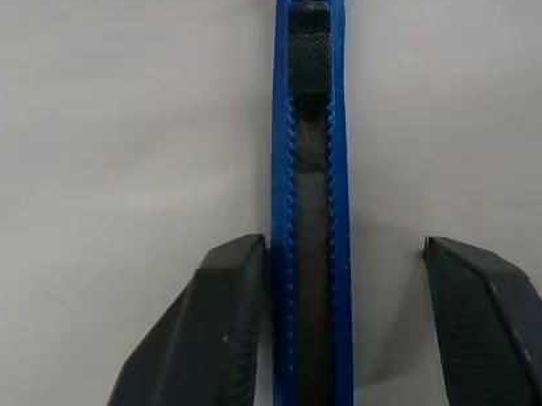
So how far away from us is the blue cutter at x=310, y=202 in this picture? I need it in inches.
4.0 inches
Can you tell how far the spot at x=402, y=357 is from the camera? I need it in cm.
9.1 centimeters
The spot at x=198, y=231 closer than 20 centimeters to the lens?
yes
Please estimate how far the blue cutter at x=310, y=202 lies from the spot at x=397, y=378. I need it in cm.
3.7 centimeters
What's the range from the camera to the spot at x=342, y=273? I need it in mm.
102 millimeters
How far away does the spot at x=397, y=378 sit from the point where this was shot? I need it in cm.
9.0 centimeters
